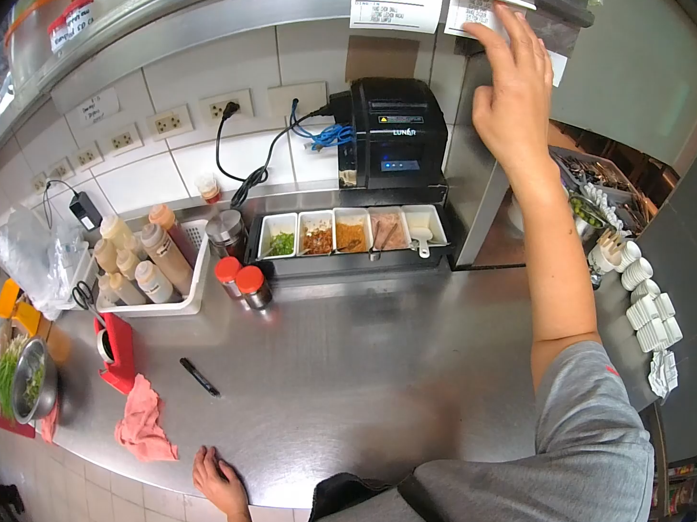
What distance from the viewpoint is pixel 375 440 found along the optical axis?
495 millimetres

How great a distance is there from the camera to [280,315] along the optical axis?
672 mm

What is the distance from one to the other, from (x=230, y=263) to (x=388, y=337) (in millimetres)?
400

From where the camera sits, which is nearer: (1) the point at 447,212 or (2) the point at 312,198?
(1) the point at 447,212

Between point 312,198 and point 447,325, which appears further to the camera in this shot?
point 312,198

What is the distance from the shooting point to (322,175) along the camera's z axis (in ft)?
2.299

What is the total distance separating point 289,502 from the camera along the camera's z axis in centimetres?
40.0

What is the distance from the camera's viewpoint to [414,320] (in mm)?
653

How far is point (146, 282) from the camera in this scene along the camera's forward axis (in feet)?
1.802

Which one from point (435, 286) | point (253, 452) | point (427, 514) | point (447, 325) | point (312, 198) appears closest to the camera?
point (427, 514)

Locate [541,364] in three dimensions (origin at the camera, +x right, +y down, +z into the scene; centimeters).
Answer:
(22.2, 11.9, 27.3)

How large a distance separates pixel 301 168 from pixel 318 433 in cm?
58.4

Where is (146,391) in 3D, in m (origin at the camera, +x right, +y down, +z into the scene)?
(-0.484, 0.294, 0.520)

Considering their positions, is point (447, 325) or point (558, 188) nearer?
point (558, 188)

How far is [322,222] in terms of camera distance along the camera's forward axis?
2.484 feet

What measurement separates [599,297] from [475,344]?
583 millimetres

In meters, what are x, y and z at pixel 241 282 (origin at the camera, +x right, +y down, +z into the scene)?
(-0.242, 0.046, 0.637)

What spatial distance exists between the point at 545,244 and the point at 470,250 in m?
0.435

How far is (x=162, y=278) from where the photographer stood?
589 millimetres

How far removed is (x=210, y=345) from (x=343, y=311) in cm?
33.5

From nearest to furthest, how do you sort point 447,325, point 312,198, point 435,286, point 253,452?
point 253,452 → point 447,325 → point 435,286 → point 312,198

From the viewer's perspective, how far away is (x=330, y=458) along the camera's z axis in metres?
0.469

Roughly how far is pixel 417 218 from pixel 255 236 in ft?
1.384
